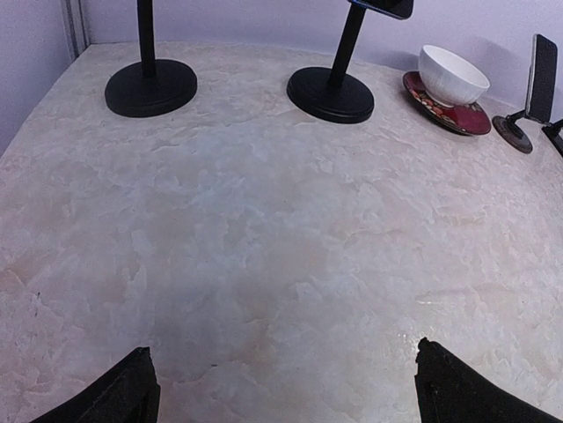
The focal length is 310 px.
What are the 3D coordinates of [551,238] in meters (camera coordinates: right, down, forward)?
(0.352, 0.034, 0.299)

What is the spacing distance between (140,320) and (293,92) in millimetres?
292

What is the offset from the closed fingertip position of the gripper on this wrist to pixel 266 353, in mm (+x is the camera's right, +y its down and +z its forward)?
(-12, 39, 90)

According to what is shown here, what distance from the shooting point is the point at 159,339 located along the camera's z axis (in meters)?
0.176

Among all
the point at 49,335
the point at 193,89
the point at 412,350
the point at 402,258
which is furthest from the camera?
the point at 193,89

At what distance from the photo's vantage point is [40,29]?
30.0 cm

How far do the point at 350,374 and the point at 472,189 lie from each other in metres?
0.263

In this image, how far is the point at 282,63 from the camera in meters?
0.415

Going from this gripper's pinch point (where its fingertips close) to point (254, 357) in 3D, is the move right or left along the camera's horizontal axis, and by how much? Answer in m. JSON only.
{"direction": "left", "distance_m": 0.019}

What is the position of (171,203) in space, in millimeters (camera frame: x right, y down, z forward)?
(-89, -7, 241)

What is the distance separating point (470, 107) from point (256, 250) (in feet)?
1.447

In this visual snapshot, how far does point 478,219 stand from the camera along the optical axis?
0.291 meters

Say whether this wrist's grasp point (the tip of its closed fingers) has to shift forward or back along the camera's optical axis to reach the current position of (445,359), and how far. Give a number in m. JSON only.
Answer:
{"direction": "back", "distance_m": 0.018}

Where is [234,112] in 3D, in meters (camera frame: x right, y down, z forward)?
(-0.052, -0.108, 0.325)

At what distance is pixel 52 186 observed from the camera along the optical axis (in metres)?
0.228

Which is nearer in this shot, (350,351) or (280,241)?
(350,351)

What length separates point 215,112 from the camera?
0.321 m

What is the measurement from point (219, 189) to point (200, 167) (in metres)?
0.032

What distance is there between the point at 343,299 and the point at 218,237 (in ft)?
0.337

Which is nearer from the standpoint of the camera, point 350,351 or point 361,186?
point 350,351

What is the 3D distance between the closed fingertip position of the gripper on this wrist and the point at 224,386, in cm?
9.8

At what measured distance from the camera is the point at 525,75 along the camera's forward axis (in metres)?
0.492

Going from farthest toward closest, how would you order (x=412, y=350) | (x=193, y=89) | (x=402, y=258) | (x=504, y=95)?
(x=504, y=95), (x=193, y=89), (x=402, y=258), (x=412, y=350)

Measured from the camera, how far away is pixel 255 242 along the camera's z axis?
0.232 meters

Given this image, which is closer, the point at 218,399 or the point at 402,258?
the point at 218,399

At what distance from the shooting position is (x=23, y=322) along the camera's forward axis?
157 mm

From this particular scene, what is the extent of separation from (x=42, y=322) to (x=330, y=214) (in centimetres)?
24.1
